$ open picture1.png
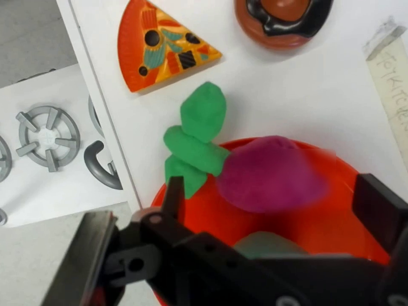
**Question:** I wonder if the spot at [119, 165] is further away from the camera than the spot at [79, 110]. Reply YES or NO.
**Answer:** NO

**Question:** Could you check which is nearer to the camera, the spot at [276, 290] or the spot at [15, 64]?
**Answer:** the spot at [276, 290]

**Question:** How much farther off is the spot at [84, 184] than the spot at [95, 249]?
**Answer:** 59.8 centimeters

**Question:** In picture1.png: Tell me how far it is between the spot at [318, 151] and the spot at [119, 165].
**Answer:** 15.2 centimeters

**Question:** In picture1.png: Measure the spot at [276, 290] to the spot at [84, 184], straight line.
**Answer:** 68.3 centimeters

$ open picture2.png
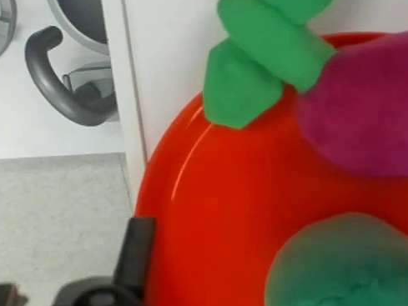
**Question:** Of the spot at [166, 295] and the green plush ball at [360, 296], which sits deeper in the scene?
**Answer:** the spot at [166, 295]

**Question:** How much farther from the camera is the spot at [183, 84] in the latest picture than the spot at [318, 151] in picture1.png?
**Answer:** 5.8 centimeters

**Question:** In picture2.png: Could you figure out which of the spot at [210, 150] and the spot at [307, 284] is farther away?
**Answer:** the spot at [210, 150]

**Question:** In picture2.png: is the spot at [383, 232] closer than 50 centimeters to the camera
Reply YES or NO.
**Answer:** YES

